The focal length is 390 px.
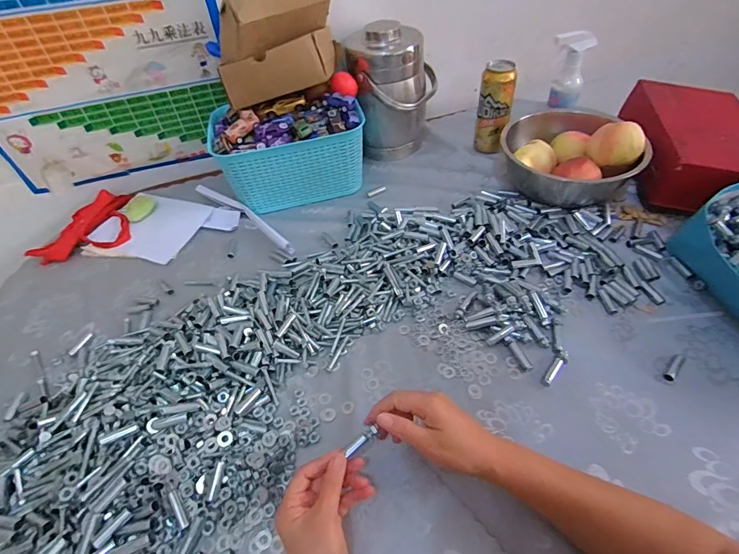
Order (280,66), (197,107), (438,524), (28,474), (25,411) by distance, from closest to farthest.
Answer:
(438,524) → (28,474) → (25,411) → (280,66) → (197,107)

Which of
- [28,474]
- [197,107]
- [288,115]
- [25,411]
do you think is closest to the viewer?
[28,474]

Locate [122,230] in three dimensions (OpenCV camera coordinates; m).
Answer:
(-0.475, -0.089, 0.757)

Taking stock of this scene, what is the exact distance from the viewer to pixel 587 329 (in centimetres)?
53.9

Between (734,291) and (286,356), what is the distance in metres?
0.576

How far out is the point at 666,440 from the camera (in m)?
0.435

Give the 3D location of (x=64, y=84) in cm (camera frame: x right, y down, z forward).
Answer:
(-54.0, -34.1, 69.7)

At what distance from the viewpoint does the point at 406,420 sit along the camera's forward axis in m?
0.384

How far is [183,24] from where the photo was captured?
0.692 m

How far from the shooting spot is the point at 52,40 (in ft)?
2.145

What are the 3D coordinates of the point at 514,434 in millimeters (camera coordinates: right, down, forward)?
(167, 182, 455)

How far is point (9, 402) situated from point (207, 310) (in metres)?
0.287

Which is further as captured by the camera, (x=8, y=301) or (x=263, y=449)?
(x=8, y=301)

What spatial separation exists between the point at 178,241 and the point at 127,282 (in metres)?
0.110

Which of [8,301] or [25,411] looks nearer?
[25,411]

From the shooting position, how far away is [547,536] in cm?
38.5

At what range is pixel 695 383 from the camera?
1.566 feet

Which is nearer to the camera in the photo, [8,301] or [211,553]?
[211,553]

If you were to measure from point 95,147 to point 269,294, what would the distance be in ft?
1.711

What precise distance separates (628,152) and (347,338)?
539mm

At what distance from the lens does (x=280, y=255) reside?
0.676 metres

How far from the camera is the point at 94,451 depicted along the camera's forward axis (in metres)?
0.444

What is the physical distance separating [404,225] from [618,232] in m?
0.358
